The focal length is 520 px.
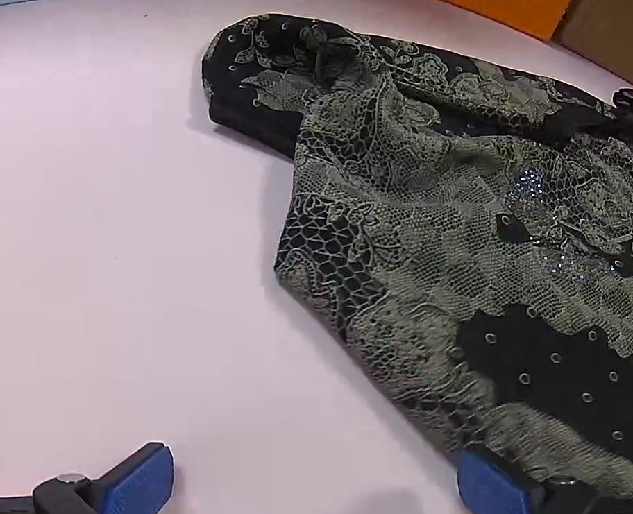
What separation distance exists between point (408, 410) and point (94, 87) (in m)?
0.249

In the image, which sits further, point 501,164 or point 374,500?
point 501,164

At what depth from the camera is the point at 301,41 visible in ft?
0.951

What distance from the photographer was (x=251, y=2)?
368mm

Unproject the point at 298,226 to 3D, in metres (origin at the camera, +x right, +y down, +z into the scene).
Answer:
(-0.008, -0.013, 0.215)

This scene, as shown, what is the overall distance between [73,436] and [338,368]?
0.103 metres

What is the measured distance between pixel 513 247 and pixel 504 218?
18 millimetres

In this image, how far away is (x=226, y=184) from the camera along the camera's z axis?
9.57 inches

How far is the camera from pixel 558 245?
240 millimetres

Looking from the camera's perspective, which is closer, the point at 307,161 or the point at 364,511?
the point at 364,511

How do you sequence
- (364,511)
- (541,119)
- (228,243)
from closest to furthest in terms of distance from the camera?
(364,511) → (228,243) → (541,119)

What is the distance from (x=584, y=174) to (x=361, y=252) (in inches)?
6.65

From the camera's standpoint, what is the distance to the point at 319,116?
24.7cm

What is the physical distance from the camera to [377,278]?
20.7 centimetres

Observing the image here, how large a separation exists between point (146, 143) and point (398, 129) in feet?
0.416

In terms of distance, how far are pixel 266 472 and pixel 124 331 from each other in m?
0.076

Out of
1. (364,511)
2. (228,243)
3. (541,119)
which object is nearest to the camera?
(364,511)

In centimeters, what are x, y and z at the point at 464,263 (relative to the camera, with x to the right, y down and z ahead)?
(6.4, 0.2, 21.8)

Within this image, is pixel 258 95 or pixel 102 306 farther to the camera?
pixel 258 95

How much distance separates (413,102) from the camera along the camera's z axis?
287 millimetres

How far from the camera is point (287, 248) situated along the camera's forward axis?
212 mm

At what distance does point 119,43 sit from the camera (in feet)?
1.013

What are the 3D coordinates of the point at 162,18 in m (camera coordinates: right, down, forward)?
(-0.111, -0.178, 0.337)
